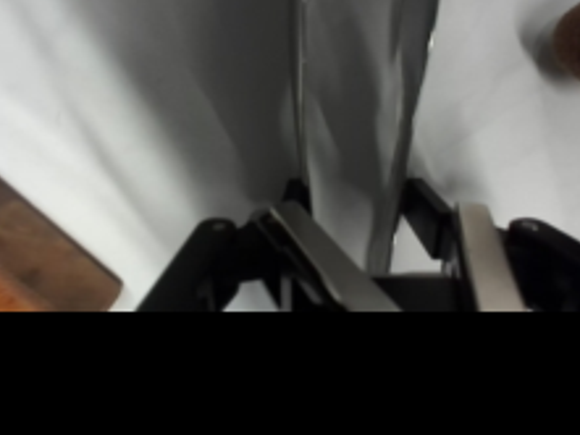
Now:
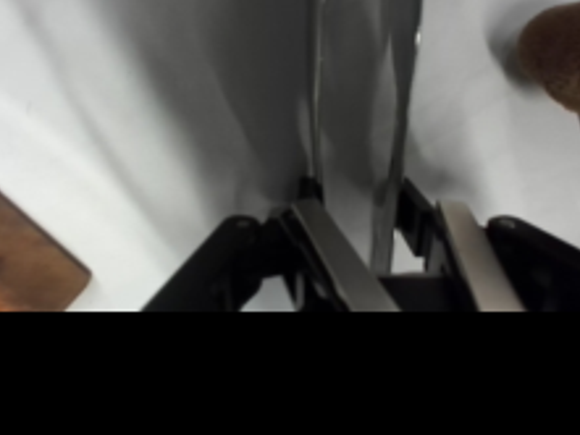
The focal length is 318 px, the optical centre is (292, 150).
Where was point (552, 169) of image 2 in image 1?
out of view
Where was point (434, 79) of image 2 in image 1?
[465, 76]
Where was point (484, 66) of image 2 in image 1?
[516, 61]
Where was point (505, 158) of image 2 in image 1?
[539, 154]
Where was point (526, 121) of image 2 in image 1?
[560, 116]
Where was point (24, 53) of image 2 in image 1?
[52, 64]
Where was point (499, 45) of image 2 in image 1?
[531, 39]
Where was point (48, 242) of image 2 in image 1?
[79, 252]
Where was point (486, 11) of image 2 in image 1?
[518, 5]
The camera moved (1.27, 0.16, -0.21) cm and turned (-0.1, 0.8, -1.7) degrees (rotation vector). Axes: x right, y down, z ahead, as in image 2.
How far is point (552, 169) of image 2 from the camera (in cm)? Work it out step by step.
Same point in image 1: out of view, so can't triangulate
Estimated depth ≈ 17.0 cm
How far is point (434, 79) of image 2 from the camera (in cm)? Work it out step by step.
Same point in image 1: (465, 76)
Lens distortion: small
Corrected for the turn = (465, 76) rotated by (0.1, -0.8, 1.7) degrees = (461, 81)
Shift in x = 461 - 434 = 27 px
Pixels from centre = 461 - 292 = 169 px
Depth = (focal length * move right - pixels from centre * move ahead) / shift = (318 * 1.27 - 169 * (-0.21)) / 27 = (403.86 - (-35.49)) / 27 = 439.35 / 27 = 16.3 cm
